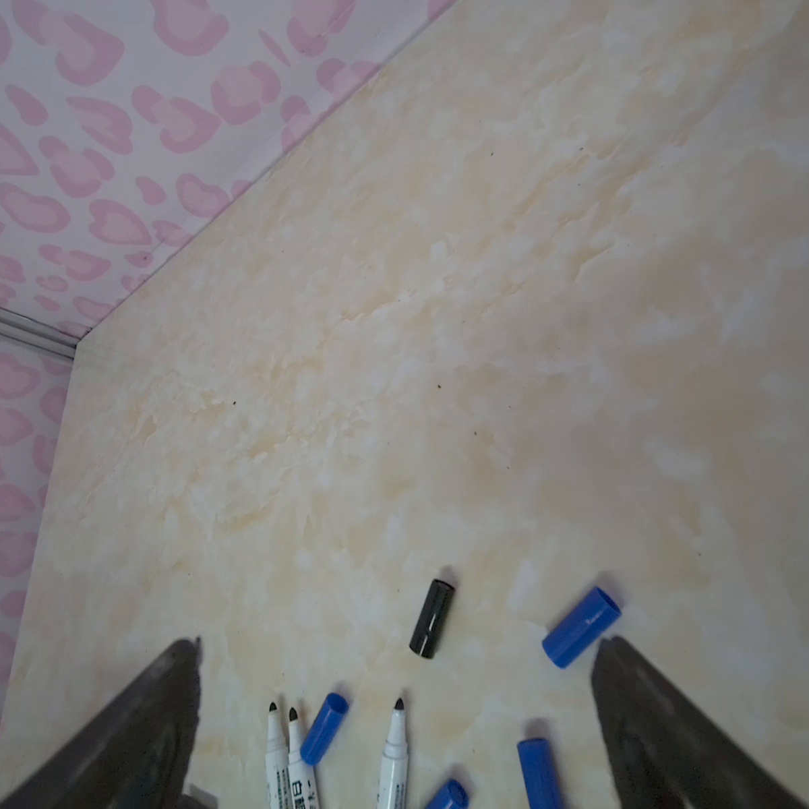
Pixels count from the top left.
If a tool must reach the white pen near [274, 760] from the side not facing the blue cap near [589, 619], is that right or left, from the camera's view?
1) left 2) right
1) left
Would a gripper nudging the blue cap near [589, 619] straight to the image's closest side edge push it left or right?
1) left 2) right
2) right
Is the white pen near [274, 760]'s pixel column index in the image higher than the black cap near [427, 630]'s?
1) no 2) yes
1) no
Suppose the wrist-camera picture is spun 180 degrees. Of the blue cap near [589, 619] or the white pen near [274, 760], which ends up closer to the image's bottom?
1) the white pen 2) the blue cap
2) the blue cap
